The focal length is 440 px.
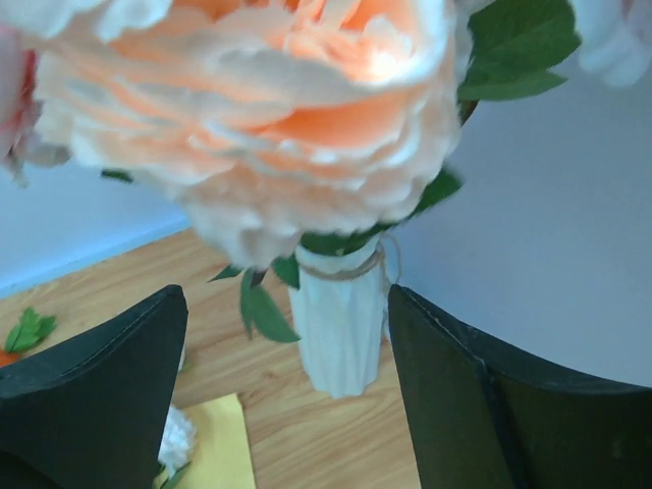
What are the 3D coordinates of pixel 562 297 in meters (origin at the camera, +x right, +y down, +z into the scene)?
(0.160, 0.036, 0.309)

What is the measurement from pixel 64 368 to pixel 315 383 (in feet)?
1.35

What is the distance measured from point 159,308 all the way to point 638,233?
241 millimetres

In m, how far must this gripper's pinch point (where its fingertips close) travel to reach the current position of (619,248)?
0.21

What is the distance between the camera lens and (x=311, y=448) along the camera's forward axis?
1.434 feet

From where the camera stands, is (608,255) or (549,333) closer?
(608,255)

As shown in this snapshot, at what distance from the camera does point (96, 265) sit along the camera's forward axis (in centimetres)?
59.8

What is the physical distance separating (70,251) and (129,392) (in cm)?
60.6

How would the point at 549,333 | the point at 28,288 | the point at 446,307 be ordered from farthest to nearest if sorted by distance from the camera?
the point at 28,288 > the point at 446,307 > the point at 549,333

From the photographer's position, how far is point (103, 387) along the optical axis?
0.245ft

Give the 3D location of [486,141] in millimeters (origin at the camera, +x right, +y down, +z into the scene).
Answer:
(113, -74, 320)

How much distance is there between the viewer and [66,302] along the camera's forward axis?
0.56 m

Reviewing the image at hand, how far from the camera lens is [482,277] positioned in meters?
0.39

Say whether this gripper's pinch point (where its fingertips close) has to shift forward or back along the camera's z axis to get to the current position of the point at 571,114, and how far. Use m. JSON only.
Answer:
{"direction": "forward", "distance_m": 0.099}

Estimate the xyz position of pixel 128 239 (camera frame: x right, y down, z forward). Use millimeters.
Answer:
(-290, -7, 620)

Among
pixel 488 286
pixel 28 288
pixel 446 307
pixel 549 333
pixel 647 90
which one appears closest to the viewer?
pixel 647 90

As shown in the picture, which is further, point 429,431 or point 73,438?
point 429,431

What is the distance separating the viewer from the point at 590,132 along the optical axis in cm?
24.1

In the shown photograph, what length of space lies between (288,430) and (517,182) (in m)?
0.32

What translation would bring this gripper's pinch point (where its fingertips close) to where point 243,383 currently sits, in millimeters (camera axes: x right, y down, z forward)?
(-73, 138, 333)

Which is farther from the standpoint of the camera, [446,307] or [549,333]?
[446,307]

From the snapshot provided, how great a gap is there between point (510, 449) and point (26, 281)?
690 millimetres

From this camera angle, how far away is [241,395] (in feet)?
1.55

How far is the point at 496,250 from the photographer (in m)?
0.36

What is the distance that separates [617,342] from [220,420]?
1.185 feet

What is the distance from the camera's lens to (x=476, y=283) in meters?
0.41

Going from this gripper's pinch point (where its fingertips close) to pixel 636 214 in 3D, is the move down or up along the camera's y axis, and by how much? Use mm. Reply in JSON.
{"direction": "up", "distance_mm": 33}
